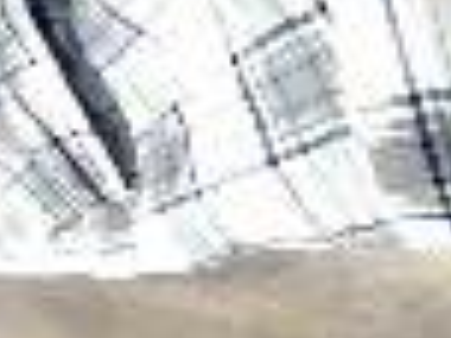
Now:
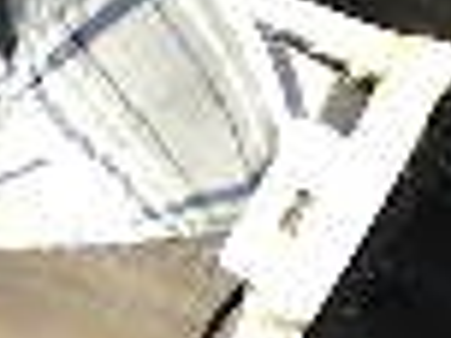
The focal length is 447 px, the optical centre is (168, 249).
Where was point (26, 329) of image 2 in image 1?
out of view
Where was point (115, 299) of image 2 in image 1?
[172, 316]
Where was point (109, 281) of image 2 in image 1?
[169, 303]
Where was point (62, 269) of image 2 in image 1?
[137, 298]
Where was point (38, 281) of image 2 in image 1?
[117, 309]
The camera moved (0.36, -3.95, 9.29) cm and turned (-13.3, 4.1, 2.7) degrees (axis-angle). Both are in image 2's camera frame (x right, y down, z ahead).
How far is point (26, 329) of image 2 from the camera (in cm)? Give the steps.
Match in image 1: out of view, so can't triangulate
Depth by eye ≈ 22.8 cm
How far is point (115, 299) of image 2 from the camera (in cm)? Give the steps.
Match in image 1: (172, 316)
Lens distortion: small
With the camera's turn undone = (172, 316) rotated by (13.3, -4.1, -2.7) degrees = (141, 212)
Disparity in y = 212 - 299 = -87 px
Pixels from centre = 212 - 249 = -37 px
Depth = (focal length × move down - pixels from centre × move ahead) / disparity = (447 × (-3.95) - (-37) × 9.29) / (-87) = (-1765.65 - (-343.73)) / (-87) = -1421.92 / (-87) = 16.3 cm
